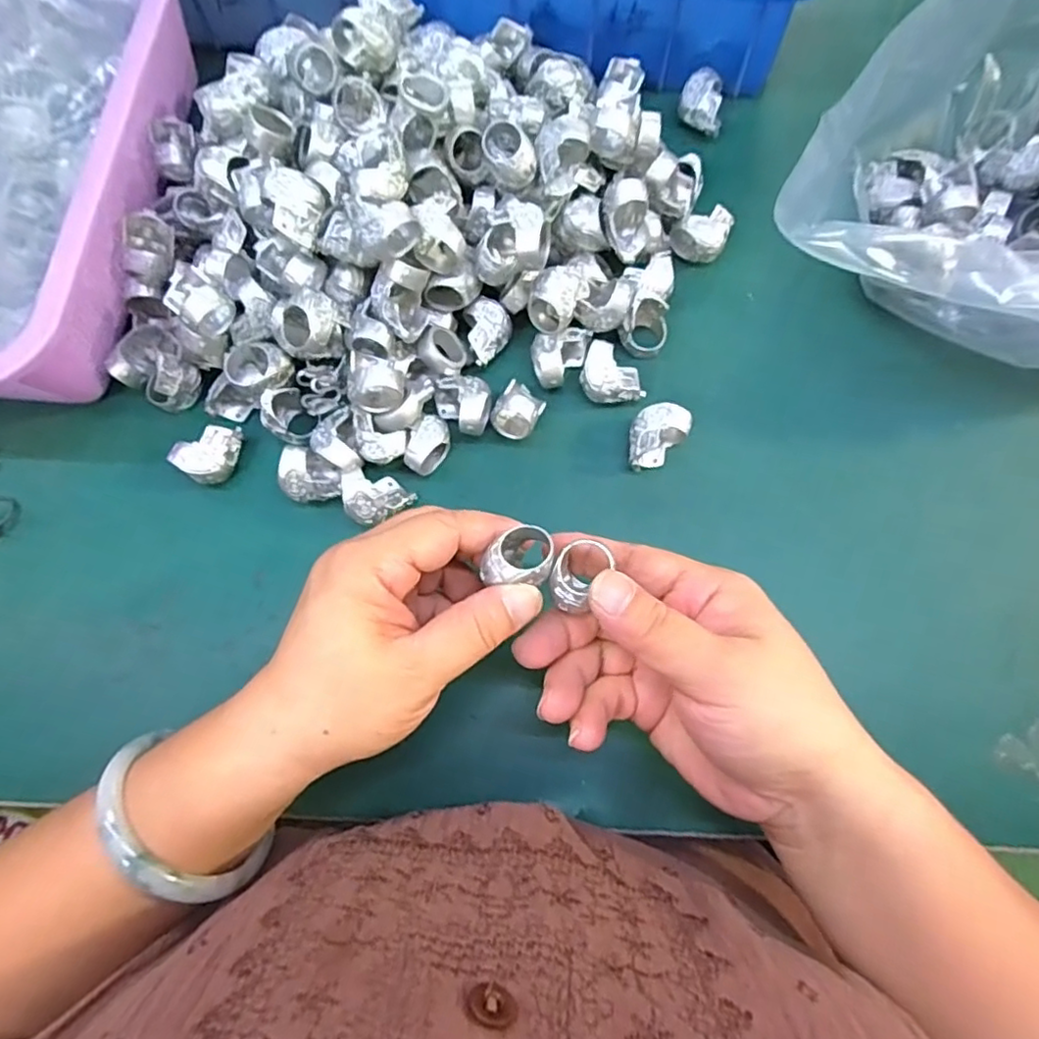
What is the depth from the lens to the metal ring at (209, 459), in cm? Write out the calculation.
Edges: (167, 454), (240, 454)
Physical size parallel to the image plane: about 3.8 cm
Size in pixels = 240 - 167 = 73 px
Focal length: about 610 px
Depth = focal length * physical size / size in pixels = 610 * 3.8 / 73 = 31.8 cm
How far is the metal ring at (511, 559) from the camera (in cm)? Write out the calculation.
Edges: (479, 559), (554, 559)
Physical size parallel to the image plane: about 2.9 cm
Size in pixels = 554 - 479 = 75 px
Depth = focal length * physical size / size in pixels = 610 * 2.9 / 75 = 23.6 cm
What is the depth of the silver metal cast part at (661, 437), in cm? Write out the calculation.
Edges: (681, 406), (630, 467)
Physical size parallel to the image plane: about 4.1 cm
Size in pixels = sqrt((681 - 630)^2 + (467 - 406)^2) = 80 px
Depth = focal length * physical size / size in pixels = 610 * 4.1 / 80 = 31.3 cm
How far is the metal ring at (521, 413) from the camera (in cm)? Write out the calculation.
Edges: (530, 391), (501, 436)
Physical size parallel to the image plane: about 2.8 cm
Size in pixels = sqrt((530 - 501)^2 + (436 - 391)^2) = 54 px
Depth = focal length * physical size / size in pixels = 610 * 2.8 / 54 = 31.6 cm
